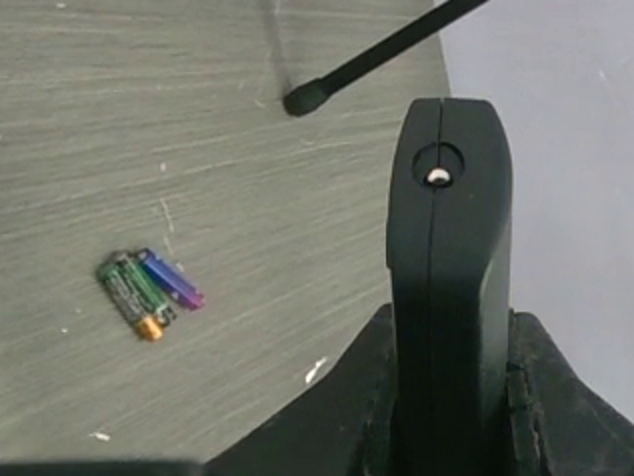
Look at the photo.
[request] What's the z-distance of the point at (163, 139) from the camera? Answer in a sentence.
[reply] The range from the camera to the point at (163, 139) is 46.7 centimetres.
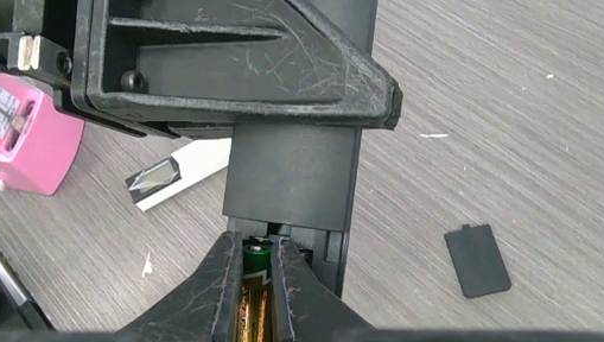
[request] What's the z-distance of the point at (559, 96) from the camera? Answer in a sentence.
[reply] The range from the camera to the point at (559, 96) is 48.7 centimetres.
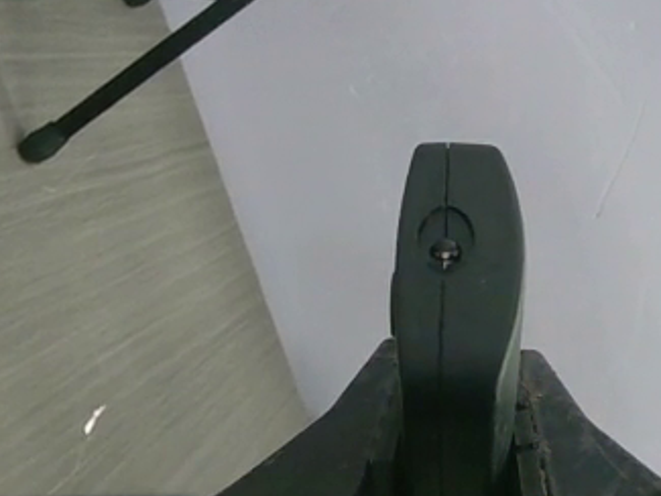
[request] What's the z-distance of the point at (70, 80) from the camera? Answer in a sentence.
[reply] The range from the camera to the point at (70, 80) is 64.0 centimetres.
